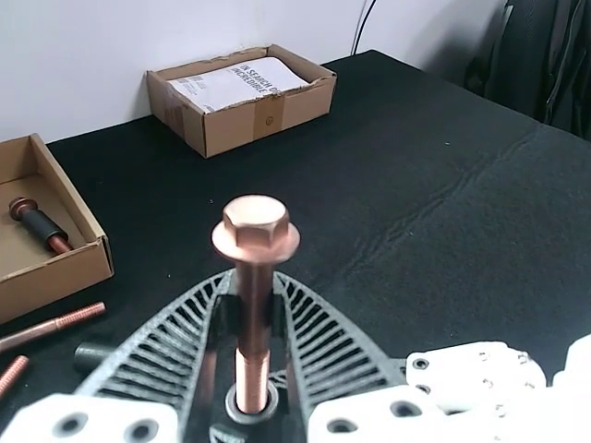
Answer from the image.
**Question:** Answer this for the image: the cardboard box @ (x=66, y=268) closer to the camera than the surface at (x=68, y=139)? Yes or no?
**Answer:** Yes

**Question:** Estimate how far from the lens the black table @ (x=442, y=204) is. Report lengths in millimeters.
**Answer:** Somewhere near 454 millimeters.

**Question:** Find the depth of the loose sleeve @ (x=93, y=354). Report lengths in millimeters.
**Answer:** Somewhere near 263 millimeters.

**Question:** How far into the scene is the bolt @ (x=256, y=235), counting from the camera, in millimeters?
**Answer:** I'd estimate 105 millimeters.

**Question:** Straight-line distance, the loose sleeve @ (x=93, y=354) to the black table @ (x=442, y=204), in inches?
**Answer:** I'd say 14.1 inches.

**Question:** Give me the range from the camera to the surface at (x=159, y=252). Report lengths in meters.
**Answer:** 0.348 meters or so.

